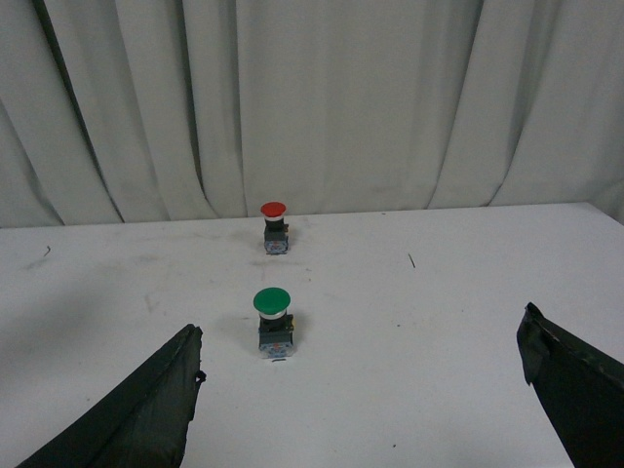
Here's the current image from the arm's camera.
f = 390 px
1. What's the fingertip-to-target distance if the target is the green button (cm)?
30.3 centimetres
